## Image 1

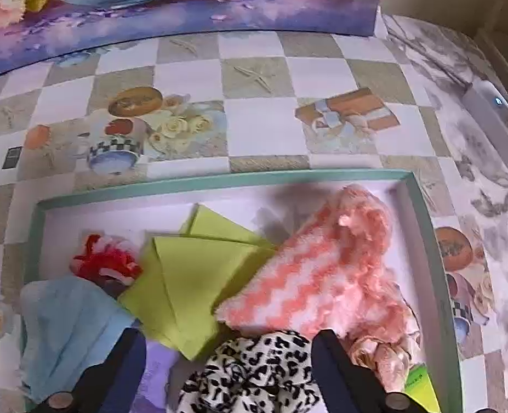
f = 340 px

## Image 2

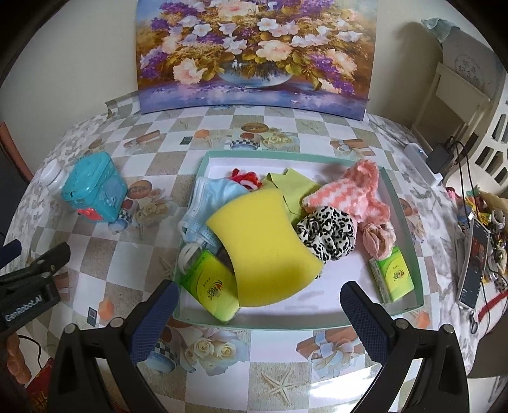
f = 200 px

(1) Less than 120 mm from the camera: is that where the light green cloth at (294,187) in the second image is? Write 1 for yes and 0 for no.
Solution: 0
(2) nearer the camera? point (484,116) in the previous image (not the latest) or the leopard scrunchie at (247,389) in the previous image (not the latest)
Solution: The leopard scrunchie at (247,389) in the previous image (not the latest).
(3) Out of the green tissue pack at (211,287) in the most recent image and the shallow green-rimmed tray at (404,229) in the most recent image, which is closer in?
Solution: The green tissue pack.
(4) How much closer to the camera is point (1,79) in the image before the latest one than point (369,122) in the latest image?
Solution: 84 mm.
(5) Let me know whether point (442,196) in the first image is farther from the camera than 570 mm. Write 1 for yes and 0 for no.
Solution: 0
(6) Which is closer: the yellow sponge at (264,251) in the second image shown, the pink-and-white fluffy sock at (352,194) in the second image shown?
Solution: The yellow sponge.
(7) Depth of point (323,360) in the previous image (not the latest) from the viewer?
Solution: 96 mm.
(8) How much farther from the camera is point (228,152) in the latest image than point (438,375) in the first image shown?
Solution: 76 mm.
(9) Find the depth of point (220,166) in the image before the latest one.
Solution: 269 mm.
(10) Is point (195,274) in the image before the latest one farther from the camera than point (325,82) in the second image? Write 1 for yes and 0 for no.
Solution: 0
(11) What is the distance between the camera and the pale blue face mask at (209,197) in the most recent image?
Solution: 213 mm.
